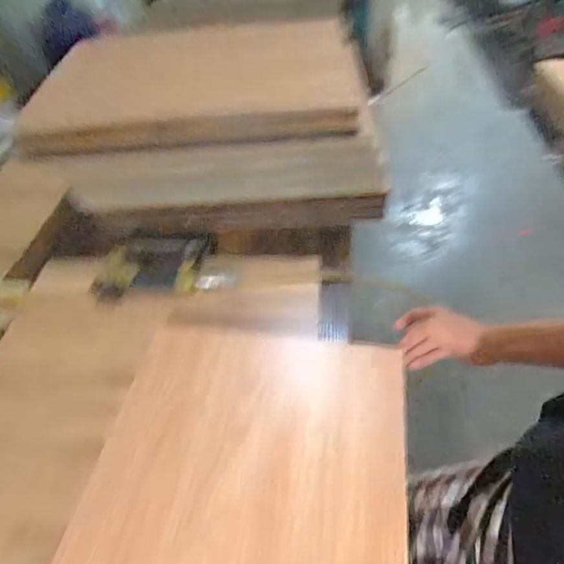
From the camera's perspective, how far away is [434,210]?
208.5 centimetres

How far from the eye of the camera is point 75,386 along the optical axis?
60.9 centimetres

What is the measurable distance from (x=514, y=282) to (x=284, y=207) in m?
1.696

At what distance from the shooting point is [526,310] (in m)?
2.017

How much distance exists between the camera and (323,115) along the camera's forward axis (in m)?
0.638

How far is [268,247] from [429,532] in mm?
539

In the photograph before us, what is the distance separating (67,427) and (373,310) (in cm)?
50.1

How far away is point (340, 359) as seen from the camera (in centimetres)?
56.9

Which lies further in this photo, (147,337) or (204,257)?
(204,257)

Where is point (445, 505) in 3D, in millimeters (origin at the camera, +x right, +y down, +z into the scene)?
(212, 291, 536)

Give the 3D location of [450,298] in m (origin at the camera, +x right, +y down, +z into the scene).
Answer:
(0.823, 0.081, 2.015)

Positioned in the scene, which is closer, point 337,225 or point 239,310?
point 239,310

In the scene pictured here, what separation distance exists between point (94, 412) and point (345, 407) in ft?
1.158

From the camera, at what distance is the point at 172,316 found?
0.644 m

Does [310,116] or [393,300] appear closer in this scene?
[310,116]

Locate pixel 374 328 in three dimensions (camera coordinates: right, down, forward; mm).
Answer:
(159, 79, 704)

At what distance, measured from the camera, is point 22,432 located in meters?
0.582

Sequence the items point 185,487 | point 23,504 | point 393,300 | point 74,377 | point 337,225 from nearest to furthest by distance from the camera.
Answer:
point 185,487
point 23,504
point 74,377
point 393,300
point 337,225

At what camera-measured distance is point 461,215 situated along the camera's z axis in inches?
82.77

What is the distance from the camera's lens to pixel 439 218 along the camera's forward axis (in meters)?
2.105

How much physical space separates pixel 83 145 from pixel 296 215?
37.9cm

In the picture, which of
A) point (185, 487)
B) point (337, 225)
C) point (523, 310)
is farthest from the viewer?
point (523, 310)

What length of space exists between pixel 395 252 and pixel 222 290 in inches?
61.34
